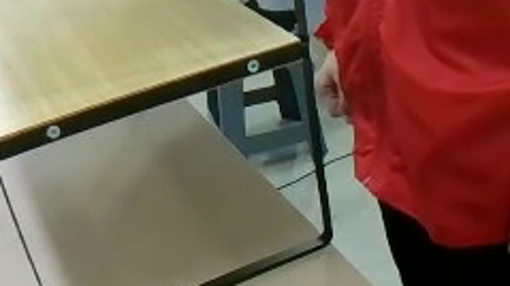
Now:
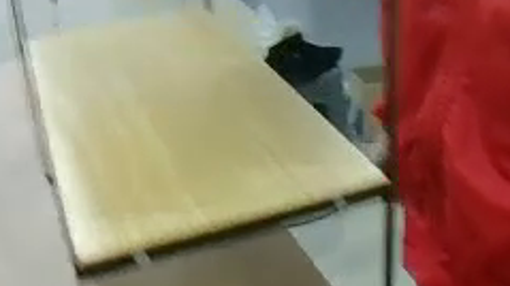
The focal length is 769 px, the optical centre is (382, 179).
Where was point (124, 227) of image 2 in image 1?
[38, 105]
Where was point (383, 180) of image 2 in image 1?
[295, 41]
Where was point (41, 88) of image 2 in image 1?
out of view
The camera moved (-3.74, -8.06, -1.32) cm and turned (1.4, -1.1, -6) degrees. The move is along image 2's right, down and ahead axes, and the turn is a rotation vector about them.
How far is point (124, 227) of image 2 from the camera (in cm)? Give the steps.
Match in image 1: (38, 105)
Lens distortion: too large to triangulate
Estimated depth ~ 44.3 cm
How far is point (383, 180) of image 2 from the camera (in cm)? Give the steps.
Match in image 1: (295, 41)
Lens distortion: small
Corrected for the turn = (295, 41) rotated by (-1.4, 1.1, 6) degrees = (324, 53)
Shift in y = 53 - 180 = -127 px
Pixels from centre = 53 - 179 = -126 px
Depth = (focal length * move down - pixels from centre * move ahead) / shift = (769 * (-8.06) - (-126) * (-1.32)) / (-127) = (-6198.14 - 166.32) / (-127) = -6364.46 / (-127) = 50.1 cm
